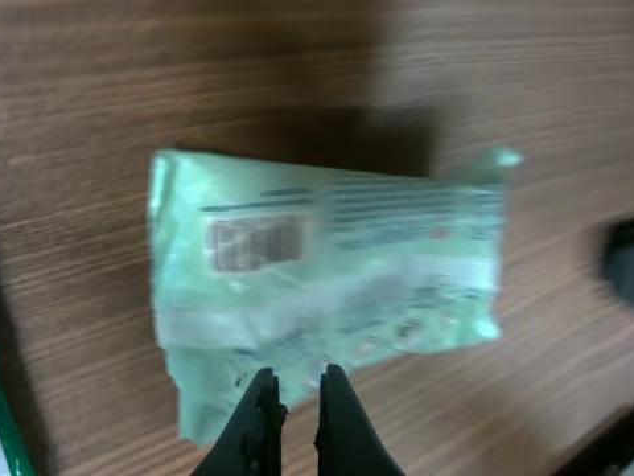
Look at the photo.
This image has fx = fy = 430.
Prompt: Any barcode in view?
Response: Yes.

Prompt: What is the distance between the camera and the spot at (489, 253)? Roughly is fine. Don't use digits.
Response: Fifteen centimetres.

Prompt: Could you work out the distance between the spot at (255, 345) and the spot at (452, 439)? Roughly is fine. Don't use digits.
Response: Eighteen centimetres.

